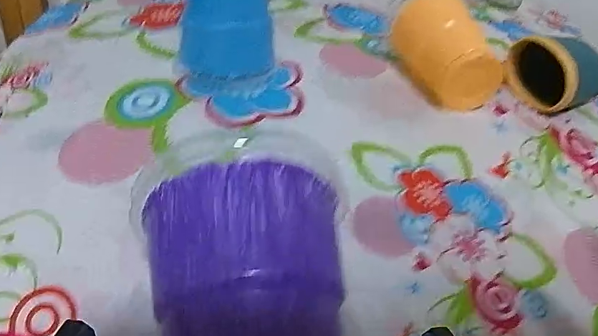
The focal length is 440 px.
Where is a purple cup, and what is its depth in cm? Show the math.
Pixel: (242, 236)
Edge pixels: (154, 304), (343, 290)
Size in the image = sqrt((343 - 154)**2 + (304 - 290)**2) = 190 px
Actual size ~ 5.4 cm
Distance = focal length * actual size / size in the image = 440 * 5.4 / 190 = 12.5 cm
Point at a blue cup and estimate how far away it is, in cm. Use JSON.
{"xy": [226, 23], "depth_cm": 25.9}
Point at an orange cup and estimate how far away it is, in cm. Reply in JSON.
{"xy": [437, 39], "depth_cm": 26.7}
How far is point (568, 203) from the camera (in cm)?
22.7
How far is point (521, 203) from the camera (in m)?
0.225
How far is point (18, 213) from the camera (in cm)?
20.4
